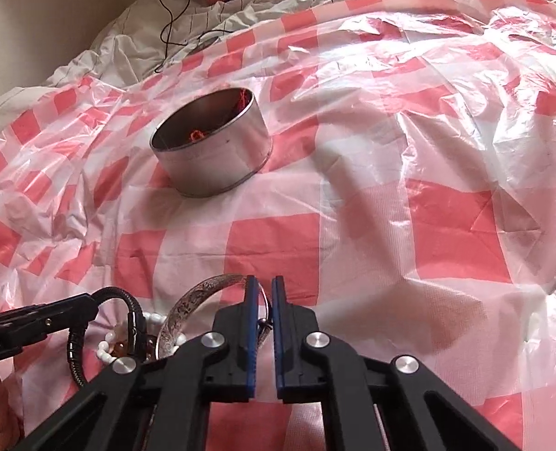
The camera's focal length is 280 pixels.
estimated depth of the spot at pixel column 502, row 160 - 126 millimetres.
the spot at pixel column 193, row 159 distance from the spot at pixel column 329, row 34 - 274 millimetres.
distance camera to the spot at pixel column 299, row 182 - 187 millimetres.
real distance the spot at pixel column 185, row 41 to the spot at pixel column 79, row 57 - 303 millimetres.
the spot at pixel column 166, row 65 depth - 583 millimetres.
